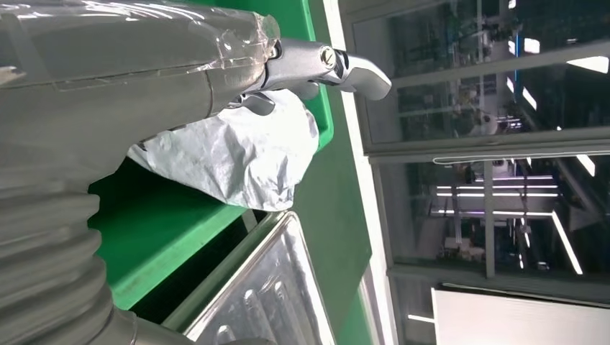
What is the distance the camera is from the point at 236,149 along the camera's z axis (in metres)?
0.208

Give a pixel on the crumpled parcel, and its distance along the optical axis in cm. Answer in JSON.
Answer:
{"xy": [240, 154], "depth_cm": 20.8}

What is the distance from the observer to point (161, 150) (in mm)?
201

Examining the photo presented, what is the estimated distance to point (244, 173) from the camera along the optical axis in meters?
0.207

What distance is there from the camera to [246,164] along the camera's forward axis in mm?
208

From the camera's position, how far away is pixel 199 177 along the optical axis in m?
0.207

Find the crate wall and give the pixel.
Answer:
(155, 230)
